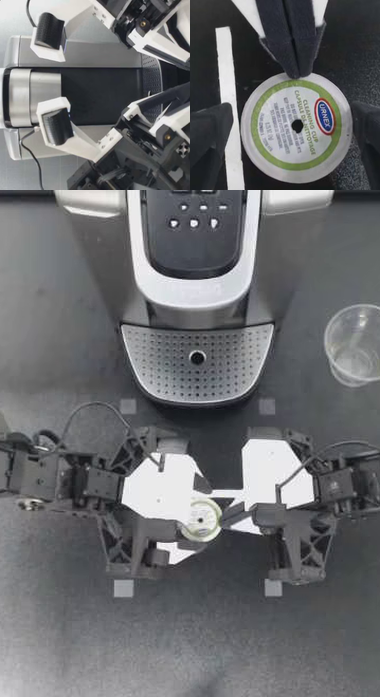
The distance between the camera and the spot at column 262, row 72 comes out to 0.205 m.
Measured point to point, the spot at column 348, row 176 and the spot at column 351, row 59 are 0.065 m apart.
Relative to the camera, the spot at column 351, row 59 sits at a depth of 0.204 m.
